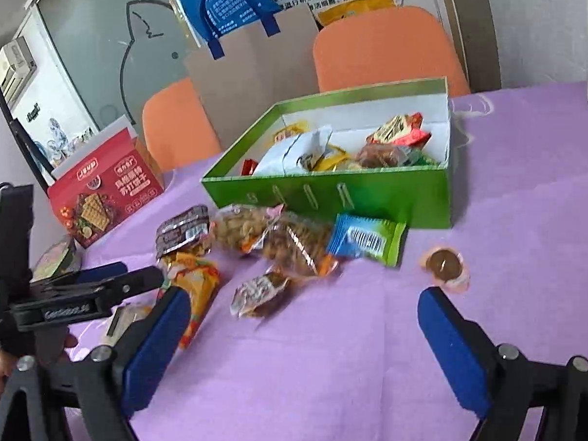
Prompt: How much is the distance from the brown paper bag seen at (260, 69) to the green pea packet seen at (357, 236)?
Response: Approximately 70.8cm

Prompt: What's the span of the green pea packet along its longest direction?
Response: Approximately 6.1cm

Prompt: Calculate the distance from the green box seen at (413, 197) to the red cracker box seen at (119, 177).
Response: Approximately 51.3cm

